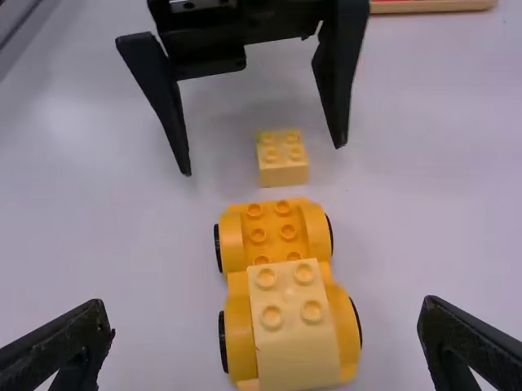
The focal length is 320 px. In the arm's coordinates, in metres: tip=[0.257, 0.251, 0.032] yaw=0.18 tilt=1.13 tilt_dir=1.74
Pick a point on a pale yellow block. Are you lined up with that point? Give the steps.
Pale yellow block: at (292, 322)
Where the gripper would land if lowered vertically: (263, 344)
Gap right in the picture: about 0.012 m
Gap up in the picture: about 0.008 m
Picture right, in the arm's axes = (cos(yaw), sin(yaw)) = (cos(0.18), sin(0.18)) = (0.984, 0.179)
Picture up, in the arm's axes = (-sin(yaw), cos(yaw)) = (-0.179, 0.984)
Move = gap right * picture right + gap up * picture up = 0.012 * (0.984, 0.179) + 0.008 * (-0.179, 0.984) = (0.010, 0.010) m
New position = tip + move = (0.257, 0.251) + (0.010, 0.010) = (0.267, 0.261) m
Length of the move = sqrt(0.010^2 + 0.010^2) = 0.014 m
Lined up (within 0.02 m)? 0.014 < 0.02, so yes
